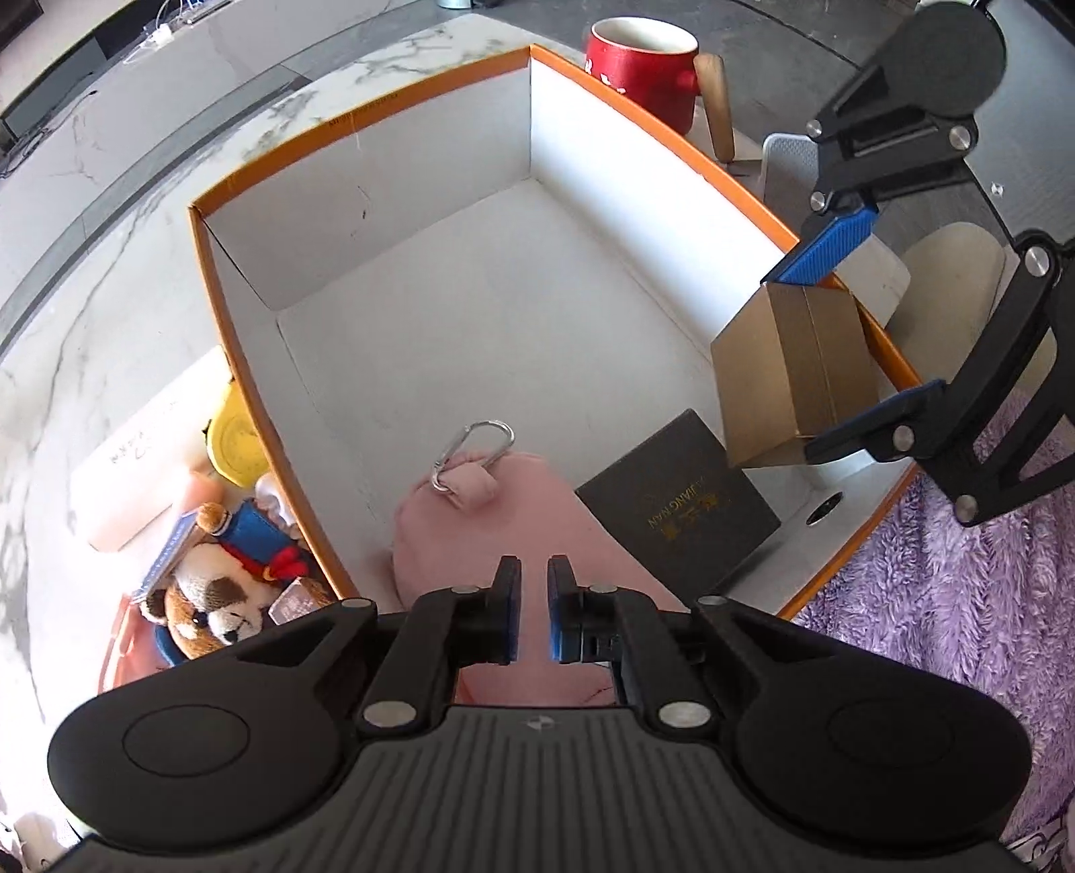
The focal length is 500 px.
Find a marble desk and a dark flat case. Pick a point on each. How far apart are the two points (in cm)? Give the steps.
Marble desk: at (134, 285), depth ≈ 30.4 cm
Dark flat case: at (678, 504), depth ≈ 22.0 cm
Offset across the image ≈ 43.2 cm
Depth offset = 30.4 - 22.0 = 8.4 cm
Total distance = sqrt(offset across the image^2 + depth offset^2) = sqrt(43.2^2 + 8.4^2) = 44.0 cm
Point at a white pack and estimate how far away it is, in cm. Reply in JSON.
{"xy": [134, 456], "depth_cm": 22.7}
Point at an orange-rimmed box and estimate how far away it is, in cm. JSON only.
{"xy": [376, 114], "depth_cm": 20.6}
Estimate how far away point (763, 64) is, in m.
1.069
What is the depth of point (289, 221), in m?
0.229
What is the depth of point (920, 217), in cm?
90.7
